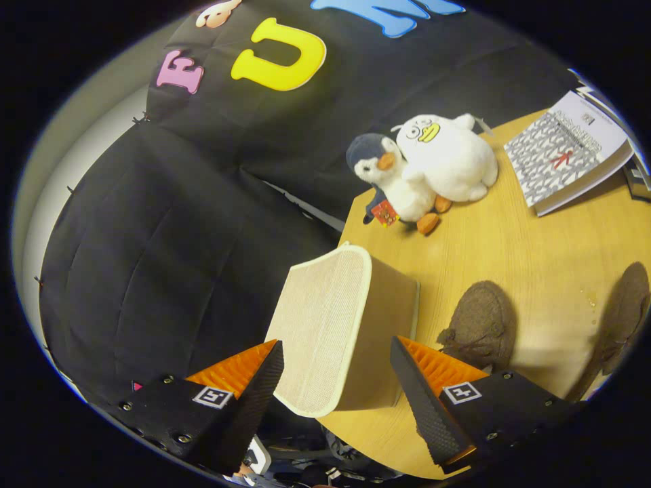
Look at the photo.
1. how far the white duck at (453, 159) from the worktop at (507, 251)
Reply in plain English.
Roughly 7.2 inches in a straight line.
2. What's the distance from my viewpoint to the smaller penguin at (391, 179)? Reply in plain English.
Estimated at 14.7 inches.
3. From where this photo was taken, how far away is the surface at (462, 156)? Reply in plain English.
Around 10.9 inches.
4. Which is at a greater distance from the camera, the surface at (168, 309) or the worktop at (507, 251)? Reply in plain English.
The surface at (168, 309) is further away.
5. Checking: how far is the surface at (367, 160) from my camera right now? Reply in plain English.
It's roughly 13.9 inches from the lens.
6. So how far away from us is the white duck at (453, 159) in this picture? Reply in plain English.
About 11.3 inches.
